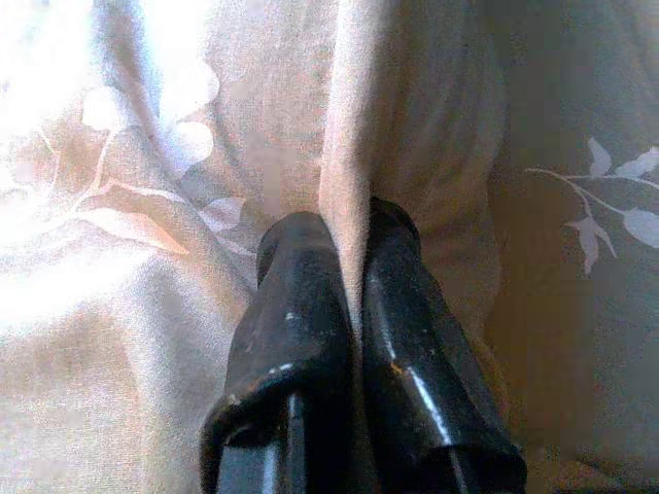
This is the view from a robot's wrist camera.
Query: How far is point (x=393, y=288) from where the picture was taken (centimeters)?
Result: 6
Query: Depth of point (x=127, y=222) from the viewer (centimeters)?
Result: 9
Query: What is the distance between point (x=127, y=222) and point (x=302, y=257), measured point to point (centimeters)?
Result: 5
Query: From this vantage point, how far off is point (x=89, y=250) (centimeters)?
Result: 10
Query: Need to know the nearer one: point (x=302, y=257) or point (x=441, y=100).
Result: point (x=302, y=257)
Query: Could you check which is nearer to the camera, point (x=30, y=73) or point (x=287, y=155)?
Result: point (x=287, y=155)
